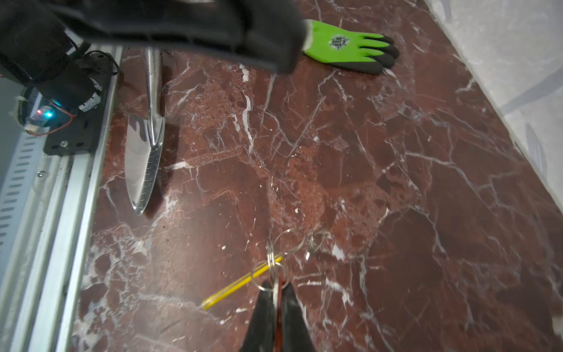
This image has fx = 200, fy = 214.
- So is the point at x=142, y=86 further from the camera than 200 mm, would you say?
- Yes
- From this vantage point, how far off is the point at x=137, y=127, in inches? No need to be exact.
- Approximately 13 in
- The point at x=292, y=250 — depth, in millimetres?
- Approximately 274 mm
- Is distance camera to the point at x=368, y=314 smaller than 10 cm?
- No
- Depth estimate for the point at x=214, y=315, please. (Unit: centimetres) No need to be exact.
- Approximately 24 cm
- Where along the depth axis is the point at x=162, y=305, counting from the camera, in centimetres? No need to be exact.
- Approximately 25 cm
